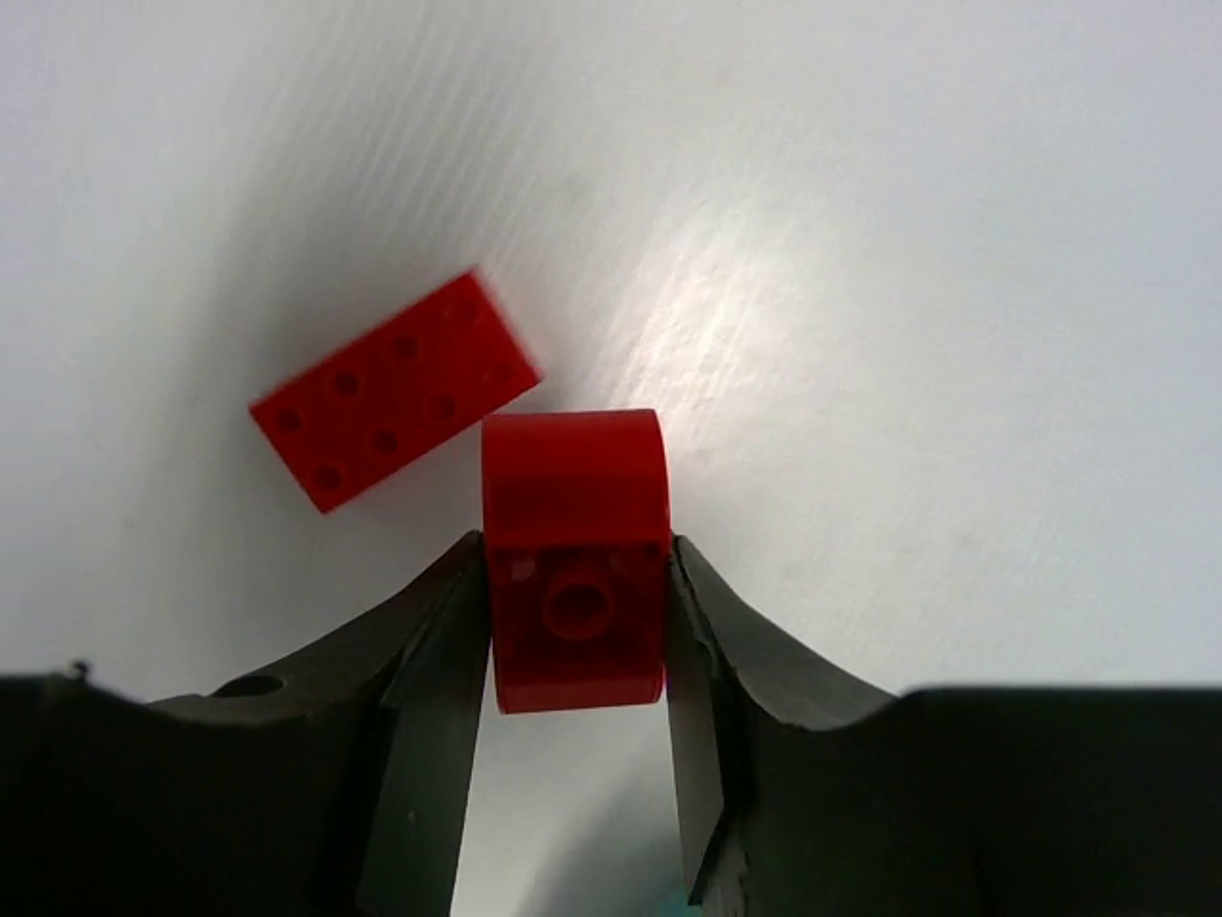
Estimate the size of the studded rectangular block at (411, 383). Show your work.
True size ≈ 6.2 cm
Opposite edges: (285, 462), (504, 326)
Apparent size = √((504 − 285)² + (462 − 326)²) = 258 px
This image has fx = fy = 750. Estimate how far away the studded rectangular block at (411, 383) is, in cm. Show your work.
Depth = focal length × true size / apparent size = 750 × 6.2 / 258 = 18.0 cm
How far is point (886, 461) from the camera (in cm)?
21.5
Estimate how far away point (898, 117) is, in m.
0.198
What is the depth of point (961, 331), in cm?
21.0
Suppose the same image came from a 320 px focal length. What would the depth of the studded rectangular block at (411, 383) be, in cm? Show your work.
Depth = focal length × true size / apparent size = 320 × 6.2 / 258 = 7.7 cm
